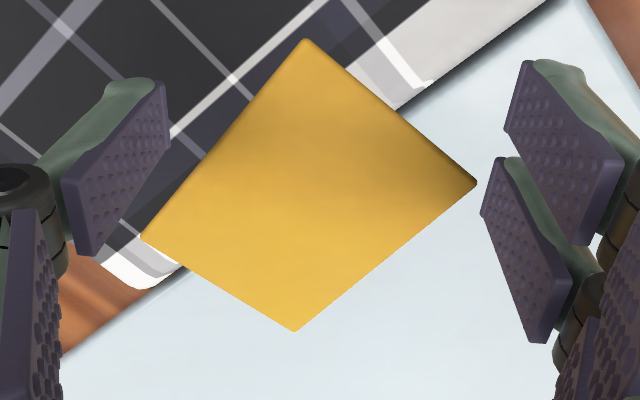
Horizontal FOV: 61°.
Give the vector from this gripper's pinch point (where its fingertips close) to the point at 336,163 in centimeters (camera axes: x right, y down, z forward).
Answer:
(0.2, 0.2, 1.3)

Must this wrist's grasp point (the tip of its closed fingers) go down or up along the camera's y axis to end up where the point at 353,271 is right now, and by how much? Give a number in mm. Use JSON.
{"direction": "down", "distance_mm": 33}

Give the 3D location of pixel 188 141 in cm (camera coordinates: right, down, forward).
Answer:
(-6.1, -2.7, 25.1)

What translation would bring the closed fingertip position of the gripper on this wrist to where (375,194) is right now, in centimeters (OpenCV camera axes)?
(1.2, 1.0, 1.7)

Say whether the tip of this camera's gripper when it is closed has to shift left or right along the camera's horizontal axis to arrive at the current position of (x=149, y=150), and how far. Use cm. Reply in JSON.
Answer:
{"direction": "left", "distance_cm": 4.3}

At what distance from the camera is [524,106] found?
123 millimetres

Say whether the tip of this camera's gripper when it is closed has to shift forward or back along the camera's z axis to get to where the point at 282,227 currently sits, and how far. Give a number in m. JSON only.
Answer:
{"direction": "forward", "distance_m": 0.026}

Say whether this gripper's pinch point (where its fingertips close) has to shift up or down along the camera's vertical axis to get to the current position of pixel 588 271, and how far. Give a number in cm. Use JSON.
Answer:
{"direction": "down", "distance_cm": 2.6}

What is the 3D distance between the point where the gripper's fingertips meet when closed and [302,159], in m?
0.015

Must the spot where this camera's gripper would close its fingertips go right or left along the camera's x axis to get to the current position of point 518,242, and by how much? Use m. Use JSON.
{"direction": "right", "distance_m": 0.042}

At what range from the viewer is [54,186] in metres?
0.102

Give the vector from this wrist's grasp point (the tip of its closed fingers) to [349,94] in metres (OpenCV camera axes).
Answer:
(0.004, -0.014, 0.002)

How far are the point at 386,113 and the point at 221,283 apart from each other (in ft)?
0.249

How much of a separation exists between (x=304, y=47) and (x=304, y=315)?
0.088 m

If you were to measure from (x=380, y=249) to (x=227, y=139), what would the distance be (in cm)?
5.4

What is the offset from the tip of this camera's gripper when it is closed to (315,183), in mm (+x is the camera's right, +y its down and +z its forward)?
(-4, 7, 17)

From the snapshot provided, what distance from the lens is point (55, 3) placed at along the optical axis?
21.9cm

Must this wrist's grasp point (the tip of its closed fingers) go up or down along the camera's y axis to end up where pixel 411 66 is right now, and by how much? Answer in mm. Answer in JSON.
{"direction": "up", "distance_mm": 44}

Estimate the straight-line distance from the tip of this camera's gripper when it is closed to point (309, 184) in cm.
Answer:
1.9

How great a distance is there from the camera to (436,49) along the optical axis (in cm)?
22.1
